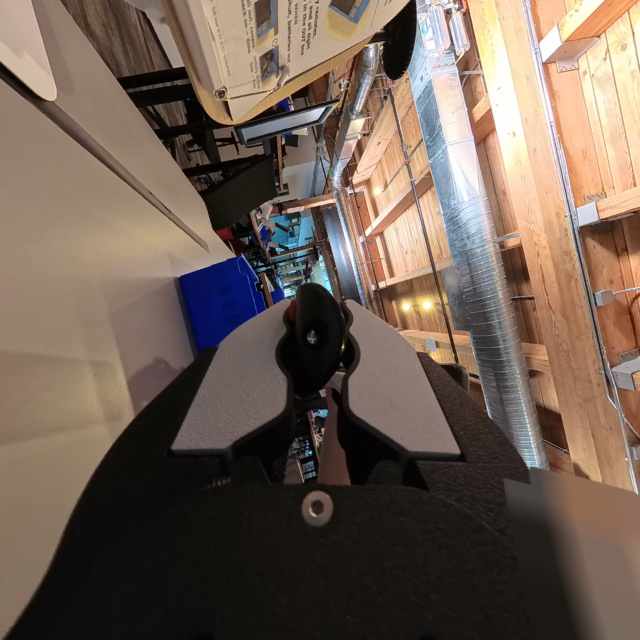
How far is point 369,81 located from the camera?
12.155 ft

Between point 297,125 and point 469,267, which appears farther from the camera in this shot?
point 469,267

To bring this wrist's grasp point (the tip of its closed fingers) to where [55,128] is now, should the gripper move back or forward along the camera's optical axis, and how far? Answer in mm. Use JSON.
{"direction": "forward", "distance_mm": 79}

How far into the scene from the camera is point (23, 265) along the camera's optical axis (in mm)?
163

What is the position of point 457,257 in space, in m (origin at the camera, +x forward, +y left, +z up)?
(2.626, -1.348, 0.611)

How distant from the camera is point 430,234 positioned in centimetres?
447.8

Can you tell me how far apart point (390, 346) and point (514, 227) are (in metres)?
3.714

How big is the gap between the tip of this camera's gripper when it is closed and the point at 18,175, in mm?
218

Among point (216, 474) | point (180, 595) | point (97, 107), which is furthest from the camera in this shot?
point (97, 107)

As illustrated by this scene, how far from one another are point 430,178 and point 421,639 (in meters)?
4.445

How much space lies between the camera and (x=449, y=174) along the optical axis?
246.4 cm

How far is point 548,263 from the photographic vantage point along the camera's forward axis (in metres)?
2.100

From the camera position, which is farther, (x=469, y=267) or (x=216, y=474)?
(x=469, y=267)

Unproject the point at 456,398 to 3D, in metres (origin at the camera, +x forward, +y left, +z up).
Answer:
(0.077, -0.039, -0.023)

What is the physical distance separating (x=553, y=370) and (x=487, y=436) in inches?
116.74

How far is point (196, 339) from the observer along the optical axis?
41.5 cm

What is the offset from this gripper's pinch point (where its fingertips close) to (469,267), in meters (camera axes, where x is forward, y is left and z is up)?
(2.376, -1.401, 0.488)

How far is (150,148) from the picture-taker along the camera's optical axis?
441mm

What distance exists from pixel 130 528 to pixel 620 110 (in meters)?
3.194

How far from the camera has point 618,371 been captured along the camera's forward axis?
202.3cm

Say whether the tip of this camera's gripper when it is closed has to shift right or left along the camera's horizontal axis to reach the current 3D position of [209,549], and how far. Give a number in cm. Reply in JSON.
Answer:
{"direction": "left", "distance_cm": 1.7}

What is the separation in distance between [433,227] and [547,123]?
2.317 metres

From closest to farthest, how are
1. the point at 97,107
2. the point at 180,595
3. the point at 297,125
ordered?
the point at 180,595, the point at 97,107, the point at 297,125

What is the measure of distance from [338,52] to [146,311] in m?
0.356

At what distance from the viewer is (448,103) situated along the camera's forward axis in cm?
239.4

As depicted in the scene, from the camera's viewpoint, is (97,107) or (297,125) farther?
(297,125)

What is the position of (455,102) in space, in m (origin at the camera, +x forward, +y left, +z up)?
(2.396, -1.212, 1.944)
